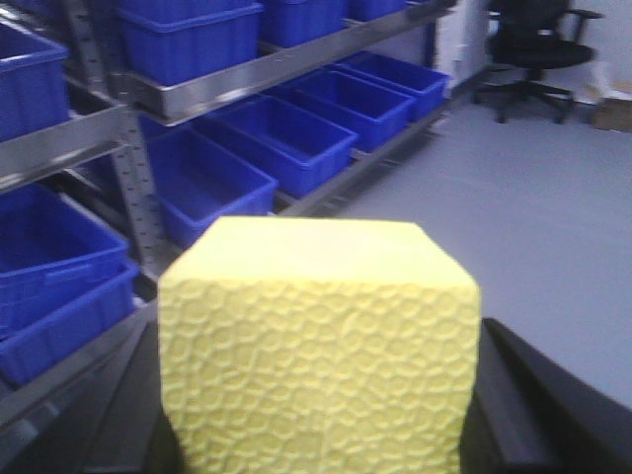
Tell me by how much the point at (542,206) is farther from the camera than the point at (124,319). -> 68cm
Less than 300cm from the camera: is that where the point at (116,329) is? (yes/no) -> yes
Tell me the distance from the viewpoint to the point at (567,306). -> 154cm
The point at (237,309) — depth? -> 8cm
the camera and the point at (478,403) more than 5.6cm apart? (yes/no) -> yes
